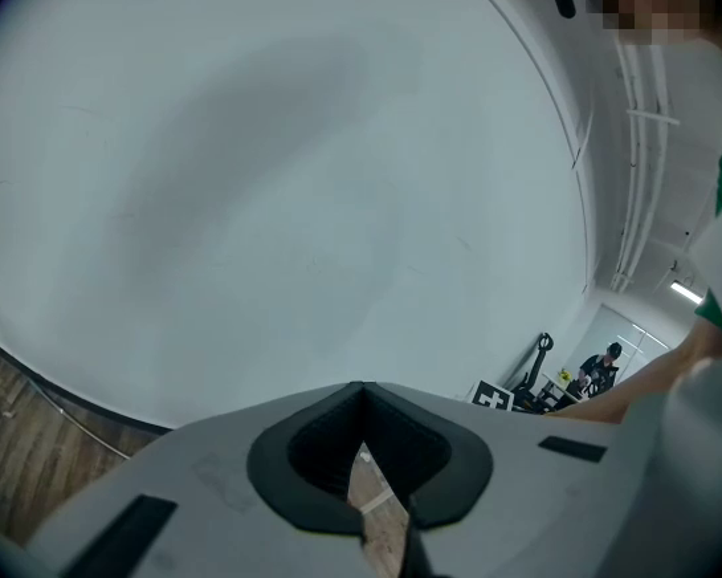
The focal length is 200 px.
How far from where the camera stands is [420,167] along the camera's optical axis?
0.458 metres

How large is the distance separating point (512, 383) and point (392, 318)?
2.327 metres

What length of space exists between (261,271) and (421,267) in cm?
45.1

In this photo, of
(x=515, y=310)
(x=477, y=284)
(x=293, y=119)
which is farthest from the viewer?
(x=515, y=310)

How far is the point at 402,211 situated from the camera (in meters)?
0.495

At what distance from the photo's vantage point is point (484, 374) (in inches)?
50.30

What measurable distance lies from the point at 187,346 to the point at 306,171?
1.721ft

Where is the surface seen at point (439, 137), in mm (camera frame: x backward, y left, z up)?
(-435, -209, 402)

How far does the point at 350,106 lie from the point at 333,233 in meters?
0.288

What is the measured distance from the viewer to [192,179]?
11.21 inches

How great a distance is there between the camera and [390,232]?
0.508m

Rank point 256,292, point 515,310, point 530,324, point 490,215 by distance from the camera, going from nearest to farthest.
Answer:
point 256,292, point 490,215, point 515,310, point 530,324

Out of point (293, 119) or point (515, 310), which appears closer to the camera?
point (293, 119)

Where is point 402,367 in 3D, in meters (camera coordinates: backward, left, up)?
(-0.799, -0.172, -0.331)

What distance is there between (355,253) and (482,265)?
21.45 inches

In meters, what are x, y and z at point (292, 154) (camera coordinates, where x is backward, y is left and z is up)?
(-0.343, 0.137, 0.270)

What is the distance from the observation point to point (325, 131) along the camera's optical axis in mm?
345

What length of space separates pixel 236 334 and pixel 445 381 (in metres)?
1.067

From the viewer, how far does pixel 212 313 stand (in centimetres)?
41.3

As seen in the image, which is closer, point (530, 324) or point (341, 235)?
point (341, 235)

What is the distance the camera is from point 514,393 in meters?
1.560

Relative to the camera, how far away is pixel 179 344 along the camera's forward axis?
40.3 centimetres

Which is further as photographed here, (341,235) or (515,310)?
(515,310)
